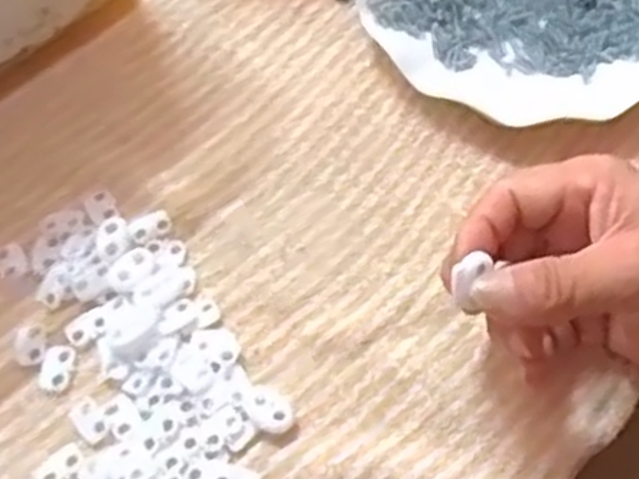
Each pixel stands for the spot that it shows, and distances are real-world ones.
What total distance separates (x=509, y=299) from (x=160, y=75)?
23.2cm

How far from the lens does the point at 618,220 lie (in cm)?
35.0

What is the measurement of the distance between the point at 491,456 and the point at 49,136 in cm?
25.9

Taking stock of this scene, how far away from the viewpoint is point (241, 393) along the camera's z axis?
41.3cm

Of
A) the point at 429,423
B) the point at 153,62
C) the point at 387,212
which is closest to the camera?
the point at 429,423

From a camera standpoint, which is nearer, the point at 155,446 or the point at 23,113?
the point at 155,446

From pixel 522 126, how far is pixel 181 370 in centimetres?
18.9

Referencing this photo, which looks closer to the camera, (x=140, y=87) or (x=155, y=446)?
(x=155, y=446)

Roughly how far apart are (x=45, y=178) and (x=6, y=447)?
0.406ft

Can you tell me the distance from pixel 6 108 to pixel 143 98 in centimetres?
6.7

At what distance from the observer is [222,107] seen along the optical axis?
1.564 feet

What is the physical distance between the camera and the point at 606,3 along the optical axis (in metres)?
0.467

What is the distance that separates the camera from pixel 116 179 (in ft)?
1.518

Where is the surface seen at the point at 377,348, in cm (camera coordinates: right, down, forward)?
(2.6, 4.8, 41.6)

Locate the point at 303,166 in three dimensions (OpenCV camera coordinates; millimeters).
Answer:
(-7, -35, 459)

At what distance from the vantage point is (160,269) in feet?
1.444

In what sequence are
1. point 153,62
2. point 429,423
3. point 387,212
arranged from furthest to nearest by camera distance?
1. point 153,62
2. point 387,212
3. point 429,423

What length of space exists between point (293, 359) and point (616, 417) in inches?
5.62

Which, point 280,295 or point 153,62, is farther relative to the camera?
point 153,62

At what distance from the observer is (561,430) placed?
390mm

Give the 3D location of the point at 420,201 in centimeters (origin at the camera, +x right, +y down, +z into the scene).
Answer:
(4.9, -1.8, 44.7)

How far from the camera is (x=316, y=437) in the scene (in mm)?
403

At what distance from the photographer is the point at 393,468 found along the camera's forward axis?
1.282ft
